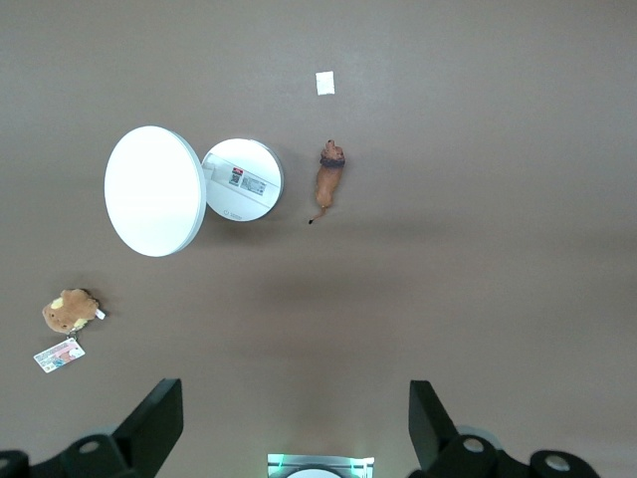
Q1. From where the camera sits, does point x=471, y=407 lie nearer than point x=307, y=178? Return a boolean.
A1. false

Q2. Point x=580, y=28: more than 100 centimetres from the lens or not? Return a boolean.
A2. false

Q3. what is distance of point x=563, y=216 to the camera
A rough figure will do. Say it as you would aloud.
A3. fifty-eight centimetres

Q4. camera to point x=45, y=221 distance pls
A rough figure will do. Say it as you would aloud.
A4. sixty centimetres

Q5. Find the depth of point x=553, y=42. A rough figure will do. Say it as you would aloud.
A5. fifty-two centimetres

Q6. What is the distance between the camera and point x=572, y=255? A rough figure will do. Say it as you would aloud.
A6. sixty centimetres

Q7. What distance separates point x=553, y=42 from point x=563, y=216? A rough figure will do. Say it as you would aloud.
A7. twenty-five centimetres

